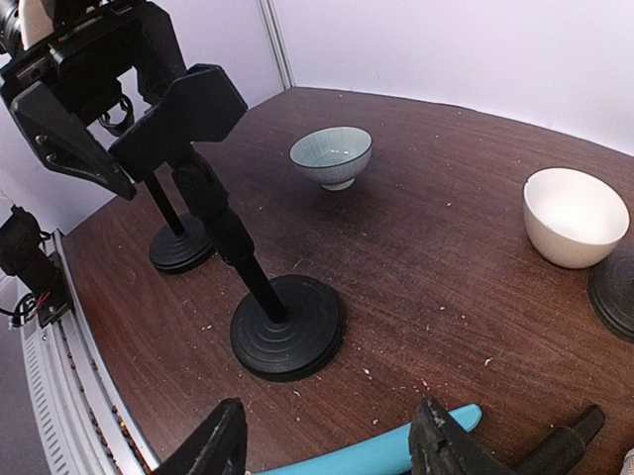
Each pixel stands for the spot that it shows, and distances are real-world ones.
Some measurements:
I want to know how far the point at 500,331 is from the point at 121,187. Reply in plain English.
Answer: My estimate is 29.9 centimetres.
Report the point-to-point distance between the point at 453,259 and the point at 582,277. Reply in plain English.
Answer: My estimate is 14.4 centimetres.
Estimate the distance from the camera to the point at 52,114. Reply in plain English.
Answer: The camera is 11.6 centimetres from the point at 52,114.
